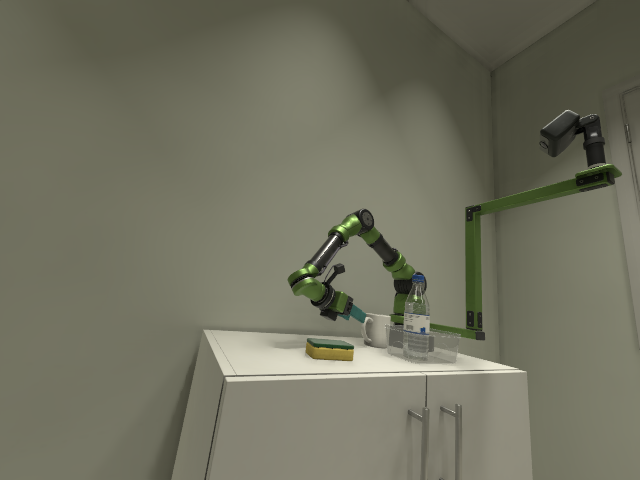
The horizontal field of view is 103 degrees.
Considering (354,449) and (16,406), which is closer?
(354,449)

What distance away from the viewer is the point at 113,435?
612mm

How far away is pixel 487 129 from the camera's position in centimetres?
166.0

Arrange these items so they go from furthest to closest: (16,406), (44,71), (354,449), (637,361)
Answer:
(637,361), (44,71), (16,406), (354,449)

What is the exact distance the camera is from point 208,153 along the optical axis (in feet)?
2.65

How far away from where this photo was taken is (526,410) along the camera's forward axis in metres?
0.68

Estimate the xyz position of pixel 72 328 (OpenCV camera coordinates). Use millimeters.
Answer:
(-585, 209, 605)

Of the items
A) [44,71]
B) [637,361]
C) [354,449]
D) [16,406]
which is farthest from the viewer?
[637,361]

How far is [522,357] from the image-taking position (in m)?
1.29

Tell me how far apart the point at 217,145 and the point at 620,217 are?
1638mm

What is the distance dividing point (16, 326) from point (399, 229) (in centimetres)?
121.1

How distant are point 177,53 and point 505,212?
5.727 ft

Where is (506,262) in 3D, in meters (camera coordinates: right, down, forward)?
(1.053, 0.127, 1.446)

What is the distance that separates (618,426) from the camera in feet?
3.22

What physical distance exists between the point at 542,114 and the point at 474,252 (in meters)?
1.28

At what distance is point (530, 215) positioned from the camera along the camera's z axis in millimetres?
1391

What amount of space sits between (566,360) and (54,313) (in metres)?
1.84

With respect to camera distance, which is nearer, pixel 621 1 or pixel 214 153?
pixel 214 153

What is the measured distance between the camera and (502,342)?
4.528ft

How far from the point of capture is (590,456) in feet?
3.37

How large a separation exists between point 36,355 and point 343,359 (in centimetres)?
68.3

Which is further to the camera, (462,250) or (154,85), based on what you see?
(462,250)

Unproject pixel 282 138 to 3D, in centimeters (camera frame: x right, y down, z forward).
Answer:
(-13.8, -37.3, 94.1)
